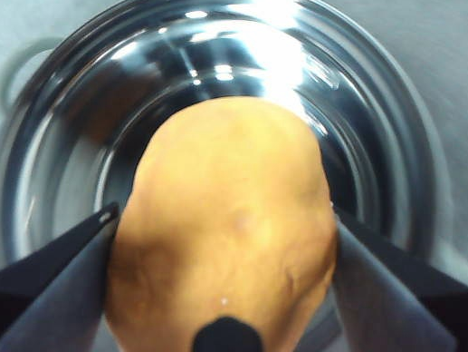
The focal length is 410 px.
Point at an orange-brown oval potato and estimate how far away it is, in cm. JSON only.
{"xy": [226, 231], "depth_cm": 9.1}
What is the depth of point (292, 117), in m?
0.115
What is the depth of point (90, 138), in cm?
25.6
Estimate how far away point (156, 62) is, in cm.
25.6
